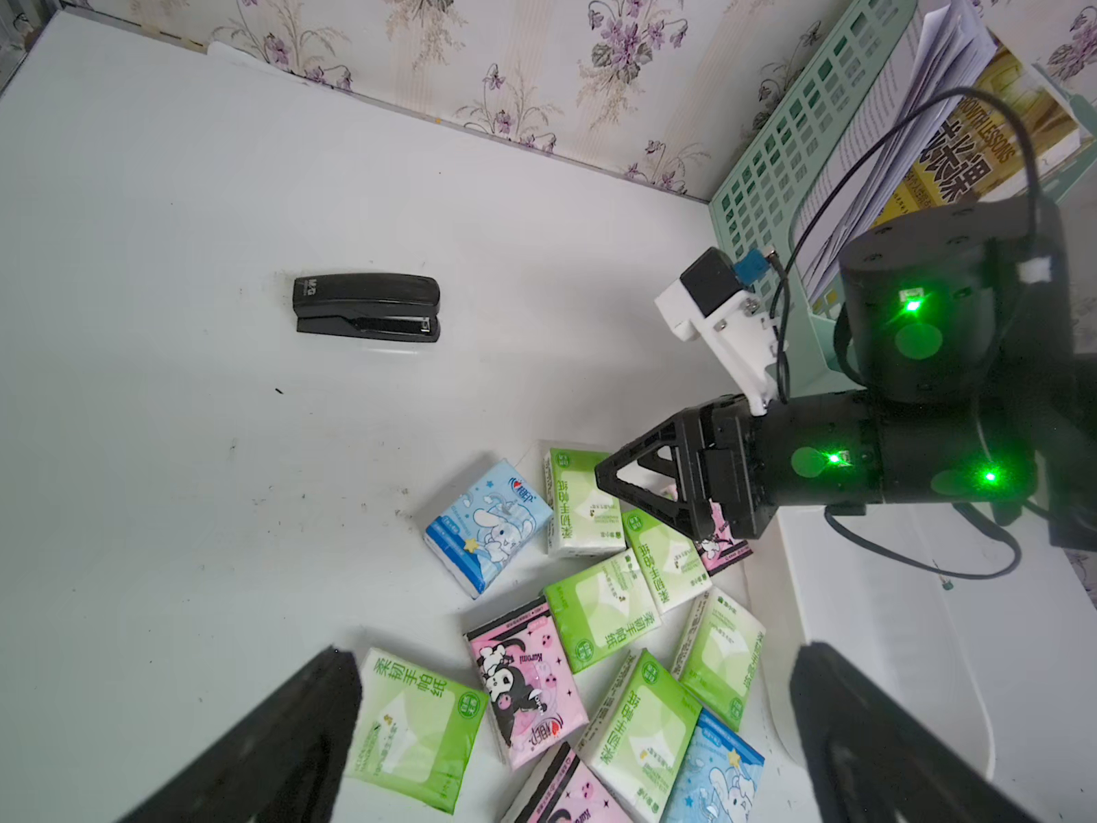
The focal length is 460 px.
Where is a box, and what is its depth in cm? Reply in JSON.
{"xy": [515, 647], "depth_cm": 28.3}
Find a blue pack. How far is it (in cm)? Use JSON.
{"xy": [479, 533], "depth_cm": 30.9}
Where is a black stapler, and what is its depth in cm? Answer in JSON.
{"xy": [374, 304], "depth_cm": 34.2}
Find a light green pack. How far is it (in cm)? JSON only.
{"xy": [419, 715], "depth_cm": 25.0}
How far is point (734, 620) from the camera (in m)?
0.34
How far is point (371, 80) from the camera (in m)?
0.51
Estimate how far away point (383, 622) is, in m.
0.29
